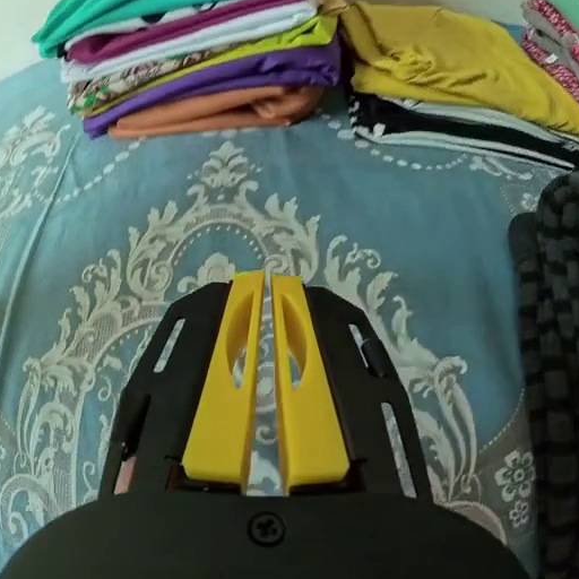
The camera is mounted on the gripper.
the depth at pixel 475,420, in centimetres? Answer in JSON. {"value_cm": 20.3}
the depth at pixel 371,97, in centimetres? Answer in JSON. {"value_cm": 30.2}
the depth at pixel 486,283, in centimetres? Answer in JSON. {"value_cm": 24.9}
